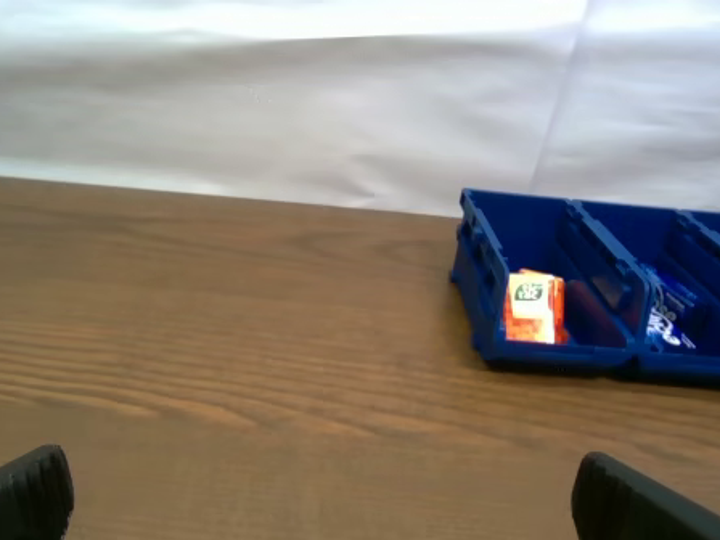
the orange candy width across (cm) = 4.2
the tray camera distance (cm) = 36.0
